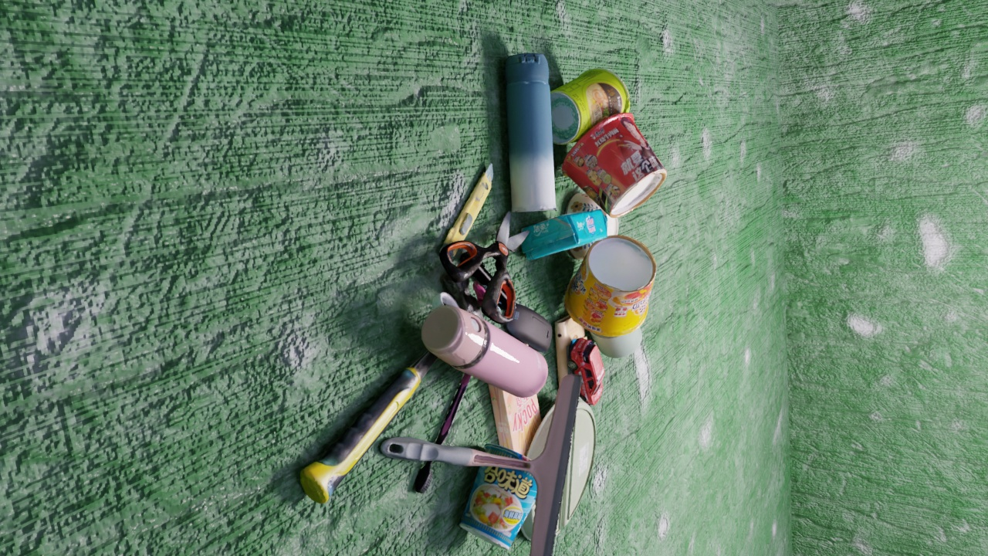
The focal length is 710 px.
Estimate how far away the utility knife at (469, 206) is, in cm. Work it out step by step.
Edge pixels: (492, 165), (445, 245)
Actual size across the line of sight ~ 12.0 cm
Size in pixels = sqrt((492 - 445)**2 + (245 - 165)**2) = 93 px
Depth = focal length * actual size / size in pixels = 710 * 12.0 / 93 = 91.6 cm
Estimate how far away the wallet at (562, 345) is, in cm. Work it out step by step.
Edge pixels: (559, 320), (561, 382)
Actual size across the line of sight ~ 10.1 cm
Size in pixels = sqrt((561 - 559)**2 + (382 - 320)**2) = 62 px
Depth = focal length * actual size / size in pixels = 710 * 10.1 / 62 = 115.7 cm
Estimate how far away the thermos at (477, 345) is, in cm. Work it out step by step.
Edge pixels: (426, 318), (543, 388)
Actual size across the line of sight ~ 16.3 cm
Size in pixels = sqrt((543 - 426)**2 + (388 - 318)**2) = 136 px
Depth = focal length * actual size / size in pixels = 710 * 16.3 / 136 = 85.1 cm
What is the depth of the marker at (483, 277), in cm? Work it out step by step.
Edge pixels: (492, 244), (492, 318)
Actual size across the line of sight ~ 10.0 cm
Size in pixels = 318 - 244 = 74 px
Depth = focal length * actual size / size in pixels = 710 * 10.0 / 74 = 95.9 cm
